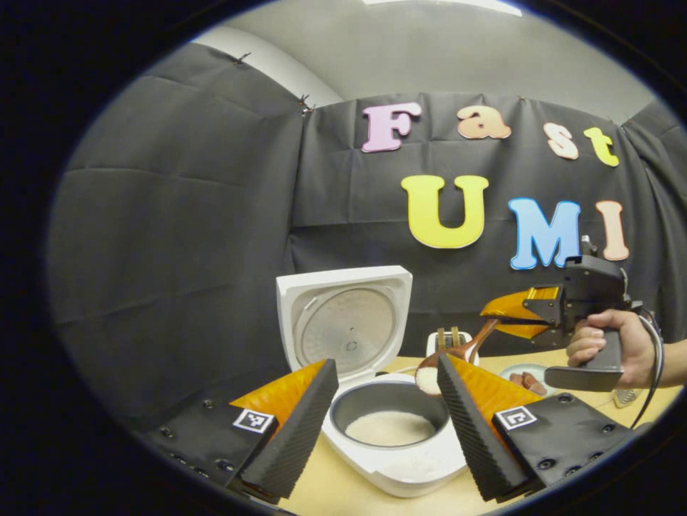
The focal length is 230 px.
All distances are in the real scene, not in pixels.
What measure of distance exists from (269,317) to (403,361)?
60.1cm

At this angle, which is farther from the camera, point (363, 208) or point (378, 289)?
point (363, 208)

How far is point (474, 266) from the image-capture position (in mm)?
782

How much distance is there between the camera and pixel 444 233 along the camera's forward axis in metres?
0.826

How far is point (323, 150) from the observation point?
105.9 cm

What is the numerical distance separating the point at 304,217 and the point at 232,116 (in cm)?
66.3

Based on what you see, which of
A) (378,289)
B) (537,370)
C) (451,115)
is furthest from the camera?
(451,115)

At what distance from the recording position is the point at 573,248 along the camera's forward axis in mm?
573

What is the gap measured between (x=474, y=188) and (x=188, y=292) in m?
1.155

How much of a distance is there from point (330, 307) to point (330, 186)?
2.667 feet

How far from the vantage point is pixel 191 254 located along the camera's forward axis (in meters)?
0.659

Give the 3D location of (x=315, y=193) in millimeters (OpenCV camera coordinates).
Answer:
(-140, -346, 1054)

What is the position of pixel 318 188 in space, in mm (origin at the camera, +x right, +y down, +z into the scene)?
(-131, -374, 1052)

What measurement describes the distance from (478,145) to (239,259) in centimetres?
113.7

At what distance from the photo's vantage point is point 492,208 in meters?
0.748

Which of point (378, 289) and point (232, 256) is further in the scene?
point (232, 256)

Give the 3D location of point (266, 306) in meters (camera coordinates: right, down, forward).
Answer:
(-0.335, 0.228, 0.920)

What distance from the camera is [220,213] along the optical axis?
0.760 m

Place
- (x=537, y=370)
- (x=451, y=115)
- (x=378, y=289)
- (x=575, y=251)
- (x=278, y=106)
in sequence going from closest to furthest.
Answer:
1. (x=378, y=289)
2. (x=537, y=370)
3. (x=575, y=251)
4. (x=451, y=115)
5. (x=278, y=106)

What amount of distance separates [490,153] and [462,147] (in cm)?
13.0

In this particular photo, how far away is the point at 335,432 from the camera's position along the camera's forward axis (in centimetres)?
29.1

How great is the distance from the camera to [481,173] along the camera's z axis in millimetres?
763
